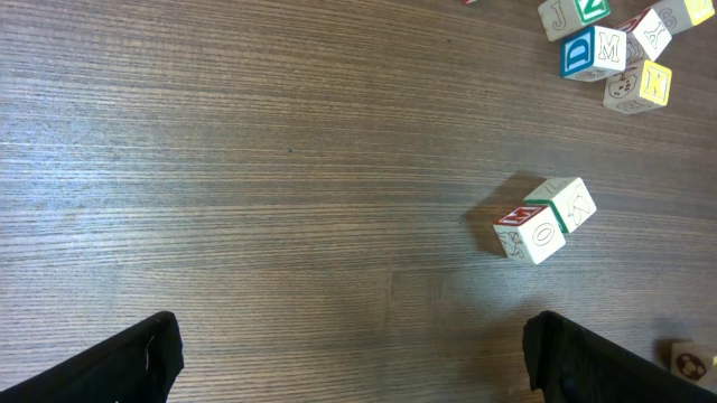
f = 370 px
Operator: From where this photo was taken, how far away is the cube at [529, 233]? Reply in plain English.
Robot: The distance between the lens and the cube at [529, 233] is 24.3 cm.
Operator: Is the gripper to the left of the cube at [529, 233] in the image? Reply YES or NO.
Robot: YES
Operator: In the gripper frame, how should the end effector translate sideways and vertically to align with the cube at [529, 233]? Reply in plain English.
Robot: To line the gripper up with the cube at [529, 233] in its own frame, it should move 11.4 cm right and 5.3 cm down.
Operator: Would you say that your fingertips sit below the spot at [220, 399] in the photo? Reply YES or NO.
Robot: NO.
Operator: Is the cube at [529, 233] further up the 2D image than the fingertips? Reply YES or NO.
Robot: YES.
